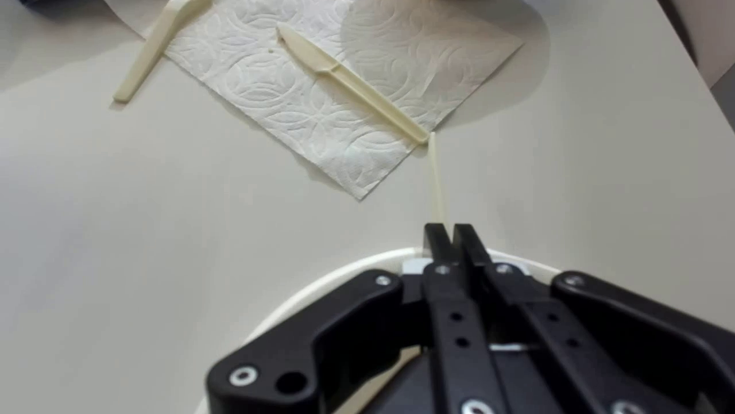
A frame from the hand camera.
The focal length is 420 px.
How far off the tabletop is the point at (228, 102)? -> about 0.0 cm
